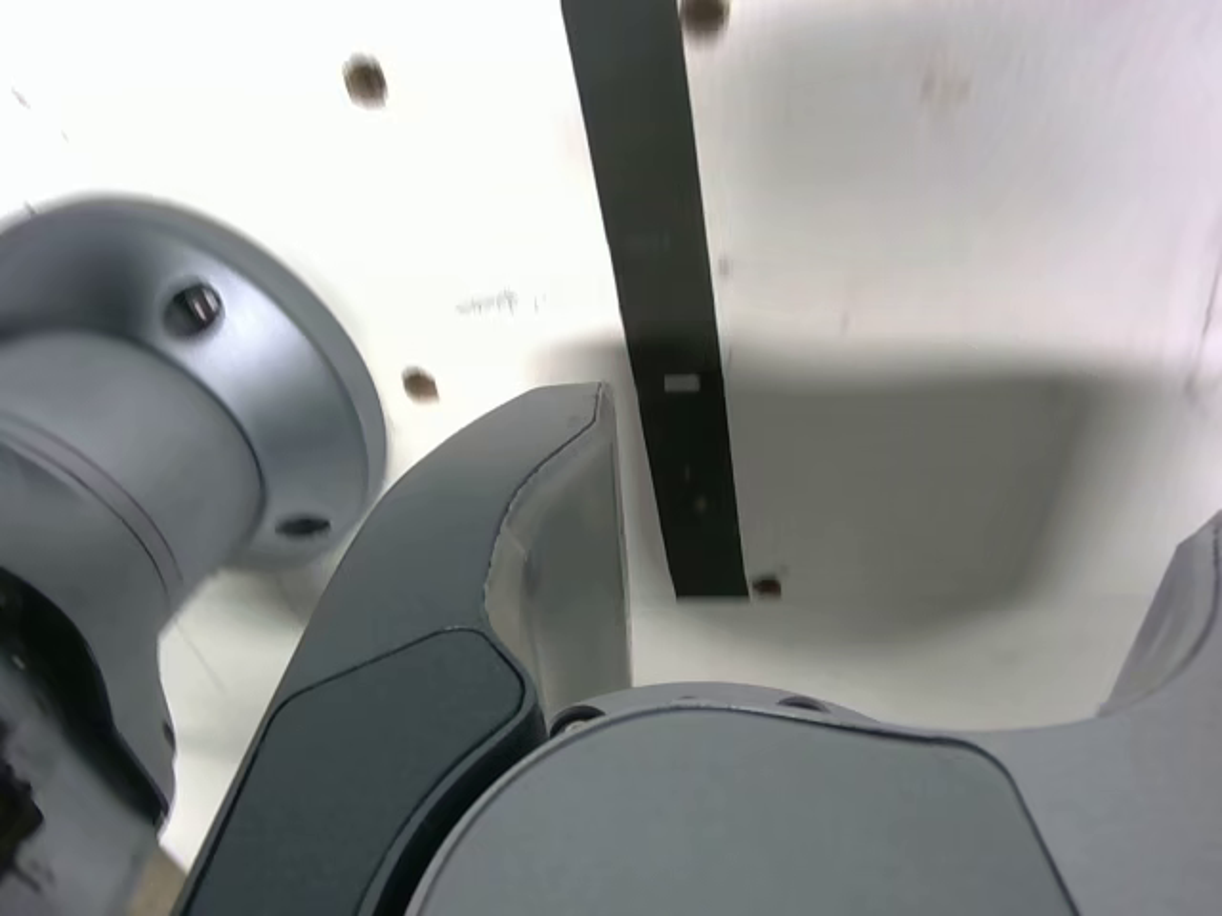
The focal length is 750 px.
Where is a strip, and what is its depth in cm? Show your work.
Position in the image: (669, 325)
Edge pixels: (618, 305), (710, 287)
Apparent span = √((710 - 618)² + (305 - 287)²) = 94 px
Physical span ≈ 2.0 cm
Depth = focal length · physical span / apparent span = 750 · 2.0 / 94 = 16.0 cm
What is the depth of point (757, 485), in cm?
18.0
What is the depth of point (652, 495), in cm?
18.7
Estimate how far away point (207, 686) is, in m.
0.275
